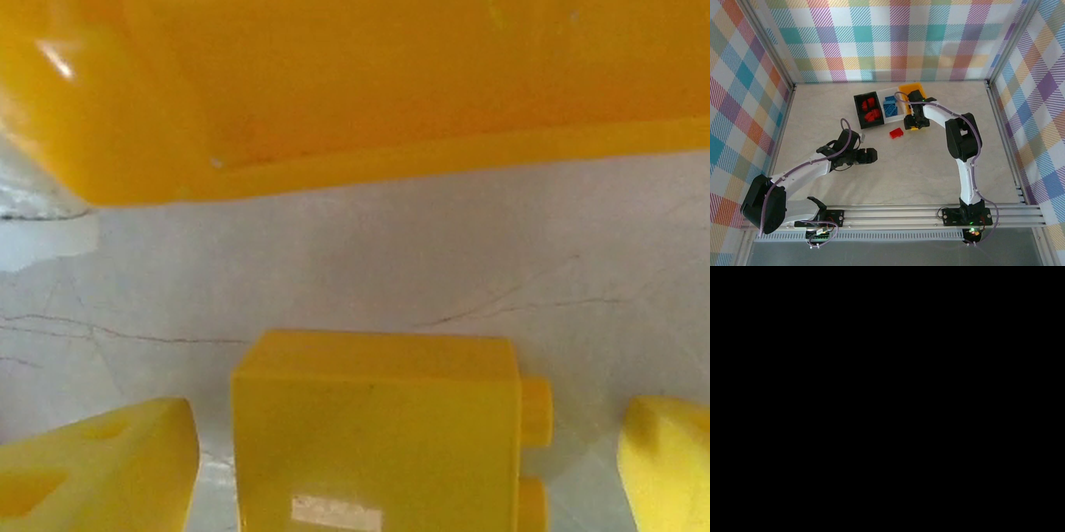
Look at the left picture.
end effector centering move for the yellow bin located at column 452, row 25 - 0.3 centimeters right / 6.4 centimeters up.
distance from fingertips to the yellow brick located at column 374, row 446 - 1.4 centimeters.
